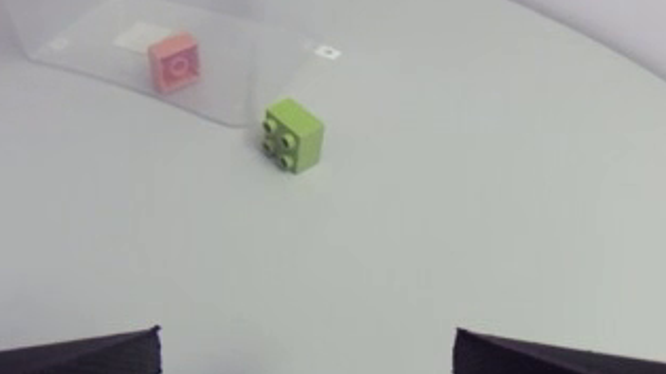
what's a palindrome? It's a word or phrase that reads the same forwards and backwards, like "level".
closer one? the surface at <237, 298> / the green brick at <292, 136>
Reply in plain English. The surface at <237, 298> is nearer the lens.
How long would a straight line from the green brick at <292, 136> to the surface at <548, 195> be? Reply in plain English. Straight line: 7.0in.
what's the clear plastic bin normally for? Holding or storing small items
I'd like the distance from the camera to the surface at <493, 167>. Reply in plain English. 12.4in or so.
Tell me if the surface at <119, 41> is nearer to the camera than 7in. nope
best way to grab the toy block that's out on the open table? Close the jaws on two opposite flat sides and avoid gripping across the studs.
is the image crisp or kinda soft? It's fairly soft and low-res, with slightly washed-out colours.
